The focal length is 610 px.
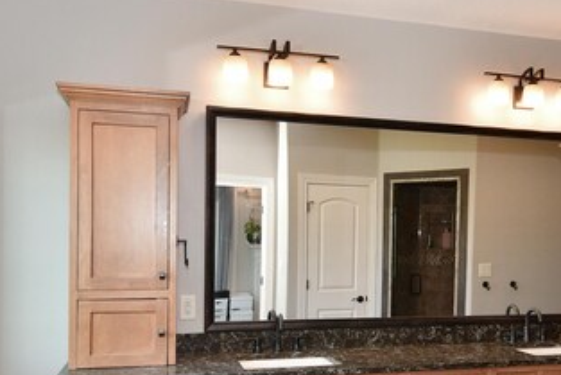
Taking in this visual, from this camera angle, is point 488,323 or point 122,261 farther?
point 488,323

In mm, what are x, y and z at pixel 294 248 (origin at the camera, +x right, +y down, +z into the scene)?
(78, 319, 3128)

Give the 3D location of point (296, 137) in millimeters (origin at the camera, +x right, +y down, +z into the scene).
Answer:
(91, -253, 3233)

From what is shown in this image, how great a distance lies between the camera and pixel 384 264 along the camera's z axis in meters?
3.21

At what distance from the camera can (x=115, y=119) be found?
277cm

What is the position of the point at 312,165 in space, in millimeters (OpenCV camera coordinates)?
(175, -106, 3228)

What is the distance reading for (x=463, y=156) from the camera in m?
3.43

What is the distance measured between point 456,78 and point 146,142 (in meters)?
1.79

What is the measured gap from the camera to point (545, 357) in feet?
9.26

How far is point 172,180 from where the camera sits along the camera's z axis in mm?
2765

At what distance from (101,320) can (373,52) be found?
1.97 metres

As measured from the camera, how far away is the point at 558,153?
3.56 m

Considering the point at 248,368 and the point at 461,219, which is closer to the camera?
the point at 248,368

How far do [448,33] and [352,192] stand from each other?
1097 millimetres

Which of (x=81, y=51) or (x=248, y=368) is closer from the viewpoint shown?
(x=248, y=368)

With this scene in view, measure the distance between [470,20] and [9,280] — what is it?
2717mm

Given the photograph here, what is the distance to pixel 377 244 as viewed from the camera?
10.5 ft

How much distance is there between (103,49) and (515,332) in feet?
8.70

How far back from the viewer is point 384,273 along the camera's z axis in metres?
3.21

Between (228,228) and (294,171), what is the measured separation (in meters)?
0.46

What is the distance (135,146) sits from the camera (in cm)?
278
